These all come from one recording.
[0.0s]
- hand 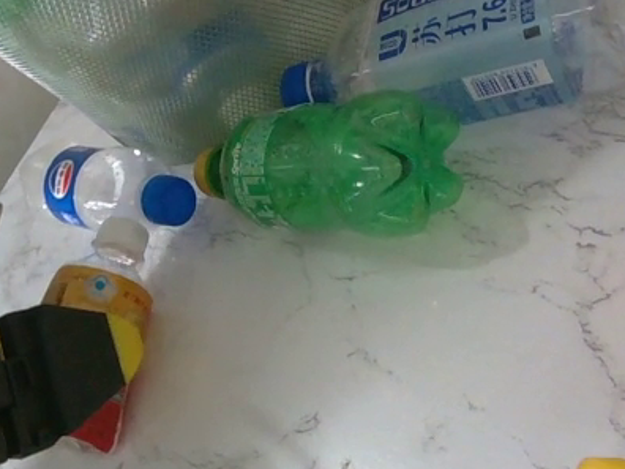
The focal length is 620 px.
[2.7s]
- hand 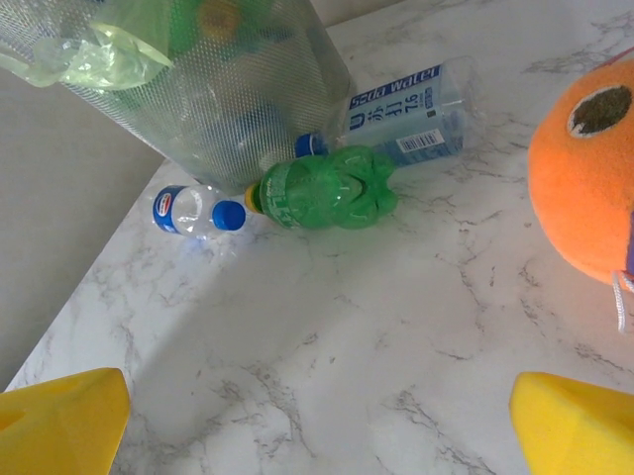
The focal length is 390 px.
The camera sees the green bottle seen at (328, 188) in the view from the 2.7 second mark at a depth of eleven inches.
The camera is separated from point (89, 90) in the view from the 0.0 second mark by thirteen inches.
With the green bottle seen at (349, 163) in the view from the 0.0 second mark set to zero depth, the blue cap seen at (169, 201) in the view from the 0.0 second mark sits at four inches.
